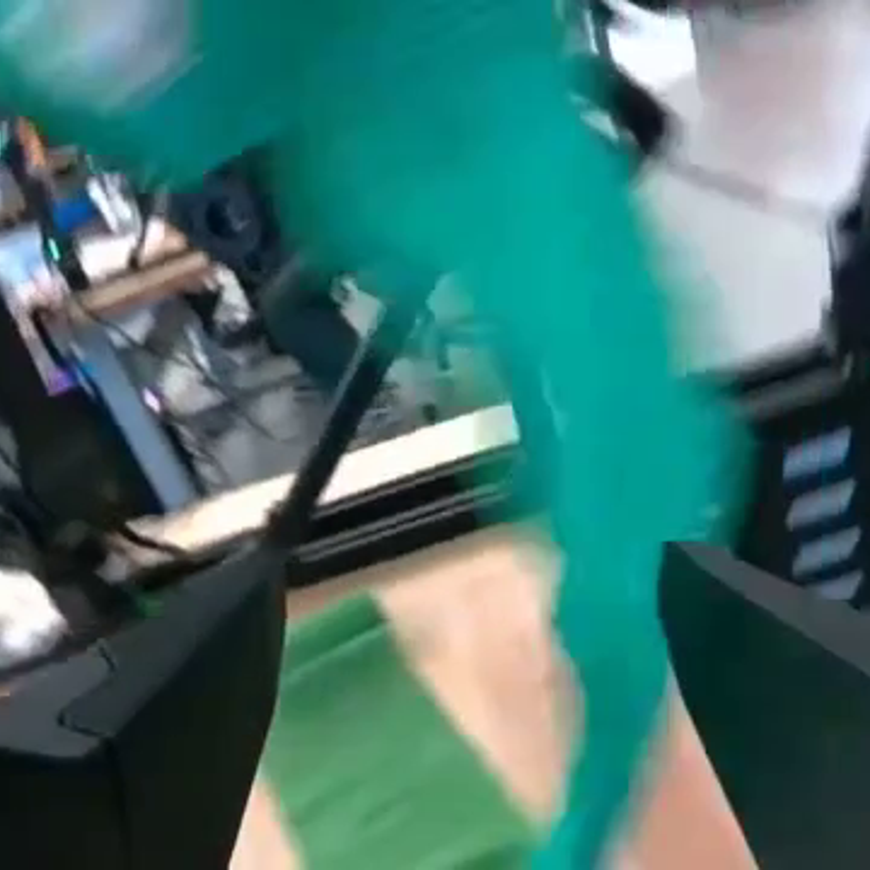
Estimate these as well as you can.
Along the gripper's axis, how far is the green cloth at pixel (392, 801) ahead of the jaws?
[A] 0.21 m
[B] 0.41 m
A
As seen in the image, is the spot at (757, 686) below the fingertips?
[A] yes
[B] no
A
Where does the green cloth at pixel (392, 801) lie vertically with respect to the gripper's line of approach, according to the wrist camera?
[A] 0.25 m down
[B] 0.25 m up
A
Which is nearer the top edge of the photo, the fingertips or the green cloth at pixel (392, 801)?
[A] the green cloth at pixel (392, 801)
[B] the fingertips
B
